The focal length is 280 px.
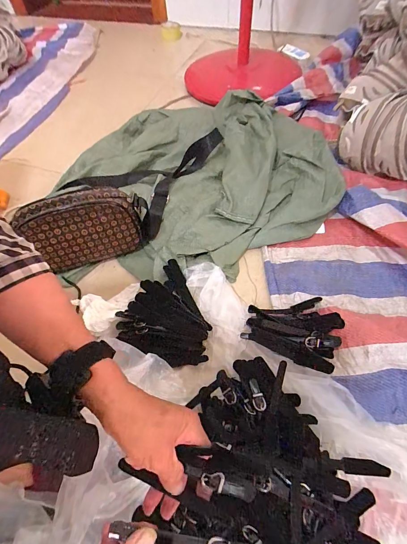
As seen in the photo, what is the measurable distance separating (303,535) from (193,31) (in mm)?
1826

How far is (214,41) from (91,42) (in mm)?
636

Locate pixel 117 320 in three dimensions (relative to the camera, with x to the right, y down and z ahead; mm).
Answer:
(-149, 83, 485)

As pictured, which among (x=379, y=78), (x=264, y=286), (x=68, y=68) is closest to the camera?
(x=264, y=286)

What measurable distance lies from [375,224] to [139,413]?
21.24 inches

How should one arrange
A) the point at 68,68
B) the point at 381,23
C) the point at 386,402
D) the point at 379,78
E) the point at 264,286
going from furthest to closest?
the point at 68,68 → the point at 381,23 → the point at 379,78 → the point at 264,286 → the point at 386,402

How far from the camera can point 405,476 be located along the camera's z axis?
0.323 metres

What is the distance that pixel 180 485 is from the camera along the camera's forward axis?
0.269 meters

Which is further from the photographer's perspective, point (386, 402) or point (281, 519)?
point (386, 402)

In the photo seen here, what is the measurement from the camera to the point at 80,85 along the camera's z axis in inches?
47.02

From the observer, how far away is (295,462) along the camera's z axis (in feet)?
1.098

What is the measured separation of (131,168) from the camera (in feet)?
2.323

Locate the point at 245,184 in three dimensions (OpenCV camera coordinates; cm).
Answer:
(10.1, -20.8, 67.1)

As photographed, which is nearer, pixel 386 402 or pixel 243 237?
pixel 386 402

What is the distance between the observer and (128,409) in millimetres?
247

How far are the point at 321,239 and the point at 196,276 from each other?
28.6 centimetres

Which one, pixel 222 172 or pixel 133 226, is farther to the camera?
pixel 222 172

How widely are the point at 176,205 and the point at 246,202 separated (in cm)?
17.1

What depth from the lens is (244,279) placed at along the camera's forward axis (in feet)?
1.804

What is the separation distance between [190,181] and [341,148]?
1.216 ft

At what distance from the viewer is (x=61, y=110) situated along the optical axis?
1.103 meters

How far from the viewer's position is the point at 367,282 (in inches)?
20.64

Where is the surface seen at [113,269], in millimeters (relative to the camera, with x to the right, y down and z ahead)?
(-188, -4, 584)
